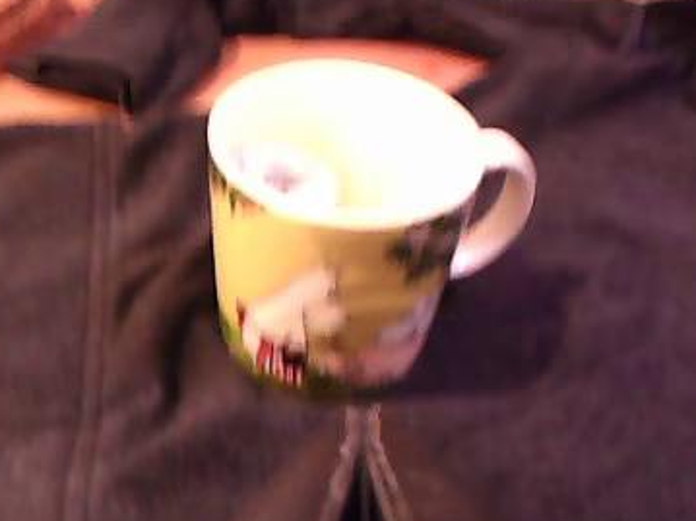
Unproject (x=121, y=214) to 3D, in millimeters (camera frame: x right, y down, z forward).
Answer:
(-86, -18, 331)

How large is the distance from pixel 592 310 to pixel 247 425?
0.143 metres

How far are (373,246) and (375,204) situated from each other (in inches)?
2.53

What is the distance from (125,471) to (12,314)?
0.081 m

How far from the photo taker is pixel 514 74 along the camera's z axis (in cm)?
42.8

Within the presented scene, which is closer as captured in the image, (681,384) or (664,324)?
(681,384)

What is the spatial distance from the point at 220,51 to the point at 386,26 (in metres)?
0.099

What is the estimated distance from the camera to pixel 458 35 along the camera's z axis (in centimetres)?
48.8

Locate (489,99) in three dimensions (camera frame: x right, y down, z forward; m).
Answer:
(0.068, -0.077, 0.419)

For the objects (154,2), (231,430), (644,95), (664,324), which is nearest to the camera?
(231,430)

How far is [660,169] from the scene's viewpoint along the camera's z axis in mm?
414

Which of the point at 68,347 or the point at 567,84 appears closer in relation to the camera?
the point at 68,347

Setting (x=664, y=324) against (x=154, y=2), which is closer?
(x=664, y=324)

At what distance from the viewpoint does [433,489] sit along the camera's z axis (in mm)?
101

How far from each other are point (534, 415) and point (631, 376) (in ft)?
0.141

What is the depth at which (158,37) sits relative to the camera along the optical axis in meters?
0.413

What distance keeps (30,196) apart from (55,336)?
0.244ft

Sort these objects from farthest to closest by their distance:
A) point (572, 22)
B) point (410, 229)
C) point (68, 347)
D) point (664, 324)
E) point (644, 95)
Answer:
1. point (572, 22)
2. point (644, 95)
3. point (664, 324)
4. point (68, 347)
5. point (410, 229)

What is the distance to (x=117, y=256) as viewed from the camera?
1.017 ft

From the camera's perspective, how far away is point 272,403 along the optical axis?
27.0cm

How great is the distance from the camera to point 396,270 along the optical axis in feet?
0.784

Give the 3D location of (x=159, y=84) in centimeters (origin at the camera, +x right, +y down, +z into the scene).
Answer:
(-8.8, -8.3, 40.8)

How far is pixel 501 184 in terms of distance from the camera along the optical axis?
383 mm
